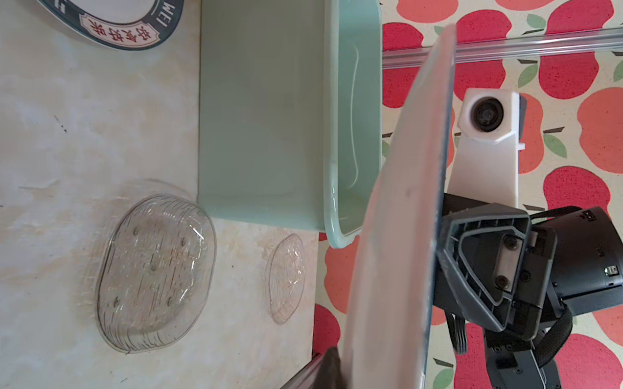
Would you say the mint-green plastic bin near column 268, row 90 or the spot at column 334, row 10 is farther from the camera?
mint-green plastic bin near column 268, row 90
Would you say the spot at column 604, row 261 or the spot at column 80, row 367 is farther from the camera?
spot at column 80, row 367
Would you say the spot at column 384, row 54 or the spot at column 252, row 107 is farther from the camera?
spot at column 384, row 54
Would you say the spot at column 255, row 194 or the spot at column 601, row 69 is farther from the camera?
spot at column 601, row 69
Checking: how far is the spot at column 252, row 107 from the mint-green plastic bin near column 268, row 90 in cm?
2.9
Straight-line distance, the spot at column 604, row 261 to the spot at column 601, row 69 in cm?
72.9
